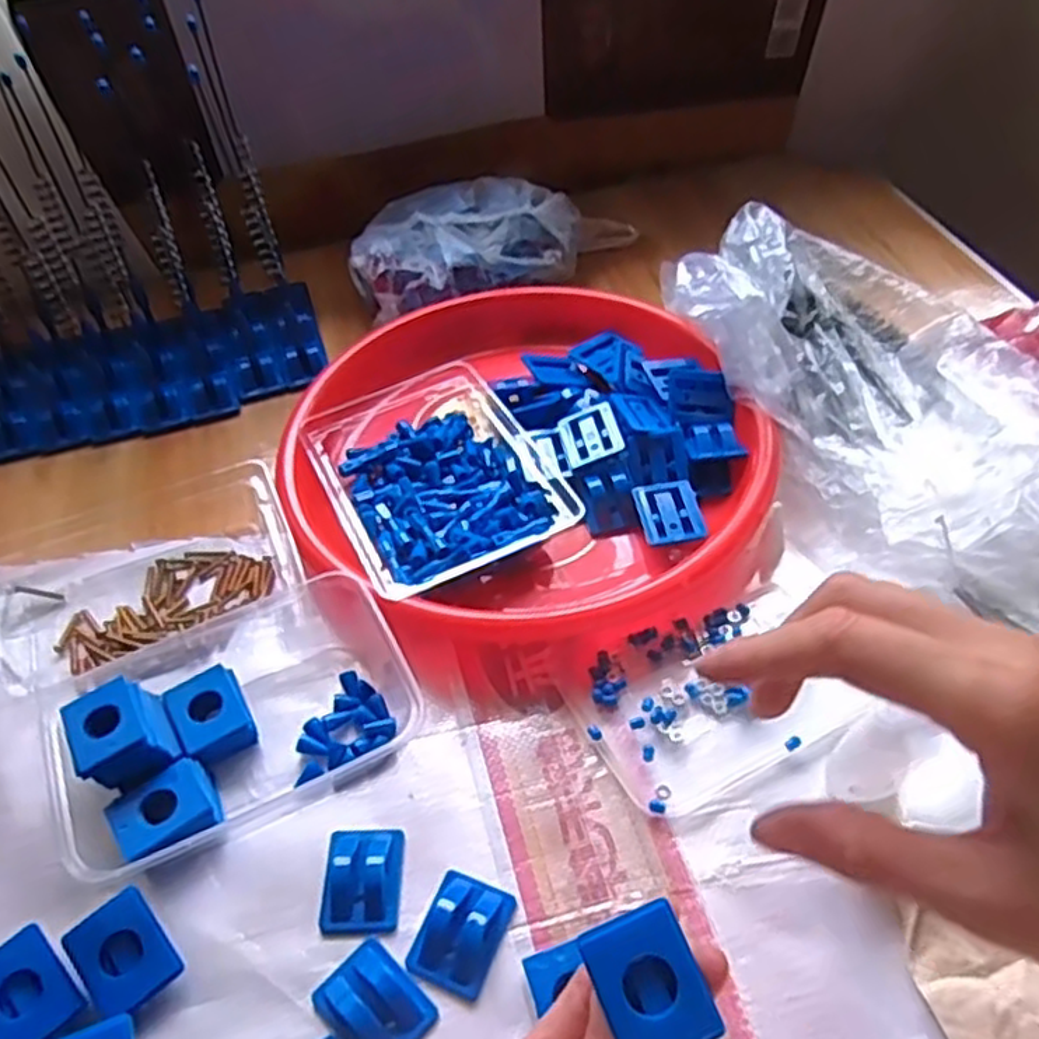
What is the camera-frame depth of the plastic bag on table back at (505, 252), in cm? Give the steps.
Edges: (355, 289), (629, 225)
Physical size parallel to the image plane ≈ 22.3 cm
Apparent size = √((629 − 355)² + (289 − 225)²) = 281 px
Focal length ≈ 870 px
Depth = focal length × physical size / apparent size = 870 × 22.3 / 281 = 69.0 cm
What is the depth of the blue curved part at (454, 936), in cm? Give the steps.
Edges: (486, 883), (438, 988)
Physical size parallel to the image plane ≈ 4.9 cm
Apparent size = √((486 − 438)² + (988 − 883)²) = 115 px
Depth = focal length × physical size / apparent size = 870 × 4.9 / 115 = 37.1 cm
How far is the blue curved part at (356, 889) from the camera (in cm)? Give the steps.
Edges: (362, 830), (362, 936)
Physical size parallel to the image plane ≈ 4.7 cm
Apparent size = 936 − 830 = 106 px
Depth = focal length × physical size / apparent size = 870 × 4.7 / 106 = 38.6 cm
